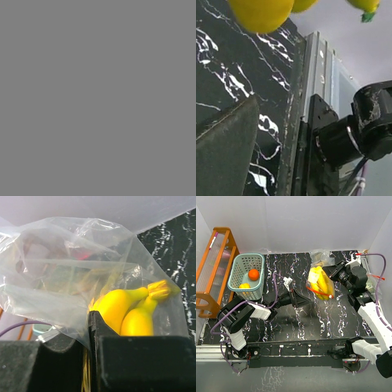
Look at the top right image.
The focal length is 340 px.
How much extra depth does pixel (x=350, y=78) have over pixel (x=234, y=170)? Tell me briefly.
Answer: It's 614 mm farther away.
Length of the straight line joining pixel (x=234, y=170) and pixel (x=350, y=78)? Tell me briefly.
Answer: roughly 636 mm
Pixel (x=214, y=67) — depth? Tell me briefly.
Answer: Its depth is about 397 mm.
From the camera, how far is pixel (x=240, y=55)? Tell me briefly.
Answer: Close to 450 mm.
